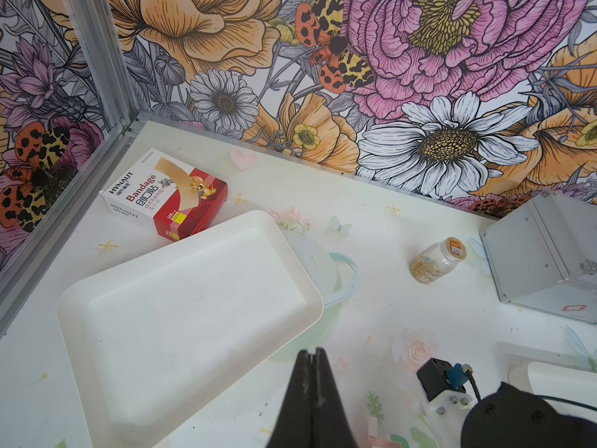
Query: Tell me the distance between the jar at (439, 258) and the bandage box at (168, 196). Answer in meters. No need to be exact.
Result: 0.44 meters
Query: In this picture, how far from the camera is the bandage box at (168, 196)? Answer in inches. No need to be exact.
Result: The bandage box at (168, 196) sits about 15 inches away.
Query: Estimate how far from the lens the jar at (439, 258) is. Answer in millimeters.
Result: Maybe 433 millimeters.
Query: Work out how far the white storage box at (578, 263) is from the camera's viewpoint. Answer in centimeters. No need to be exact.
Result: About 41 centimeters from the camera.
